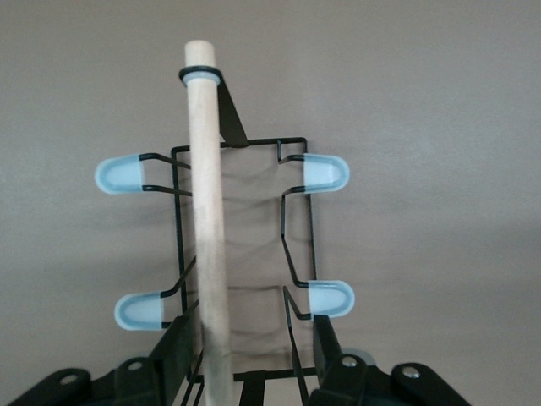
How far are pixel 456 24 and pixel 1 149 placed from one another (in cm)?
45.9

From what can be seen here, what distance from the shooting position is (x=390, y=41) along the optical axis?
316mm

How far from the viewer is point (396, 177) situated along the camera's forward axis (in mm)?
316

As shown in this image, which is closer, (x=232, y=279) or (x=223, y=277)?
(x=223, y=277)

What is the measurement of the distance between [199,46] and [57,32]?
0.271 m

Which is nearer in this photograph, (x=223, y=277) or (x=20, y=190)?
(x=223, y=277)

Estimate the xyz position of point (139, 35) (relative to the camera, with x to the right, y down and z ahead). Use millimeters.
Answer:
(-131, -167, 316)

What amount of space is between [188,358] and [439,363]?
0.895ft

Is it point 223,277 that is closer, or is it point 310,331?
point 223,277

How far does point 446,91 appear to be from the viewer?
315 mm

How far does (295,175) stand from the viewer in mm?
316

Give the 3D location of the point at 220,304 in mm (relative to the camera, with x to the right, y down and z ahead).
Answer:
(-23, 43, 144)

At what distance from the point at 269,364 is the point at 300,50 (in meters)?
0.306

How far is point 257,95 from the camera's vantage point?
0.316 meters

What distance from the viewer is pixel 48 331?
0.318m

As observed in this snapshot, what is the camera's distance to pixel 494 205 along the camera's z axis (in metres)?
0.316

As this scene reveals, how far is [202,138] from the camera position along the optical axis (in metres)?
0.141

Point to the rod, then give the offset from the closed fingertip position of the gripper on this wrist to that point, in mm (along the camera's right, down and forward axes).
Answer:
(210, 211), offset (-17, -60, -22)
